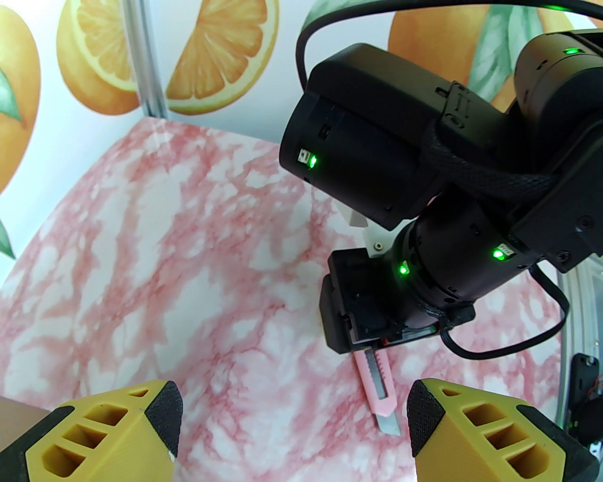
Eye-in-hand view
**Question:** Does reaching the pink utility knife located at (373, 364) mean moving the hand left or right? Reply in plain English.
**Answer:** Aligning the TCP with the pink utility knife located at (373, 364) requires a shift to the right.

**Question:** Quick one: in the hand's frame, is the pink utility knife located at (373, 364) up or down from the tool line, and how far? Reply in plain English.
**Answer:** The up/down move of the end effector in its own frame that lines it up with the pink utility knife located at (373, 364) is 0.128m down.

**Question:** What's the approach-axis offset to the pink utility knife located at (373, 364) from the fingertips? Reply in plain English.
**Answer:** To be level with the pink utility knife located at (373, 364), the gripper must still advance 0.115m.

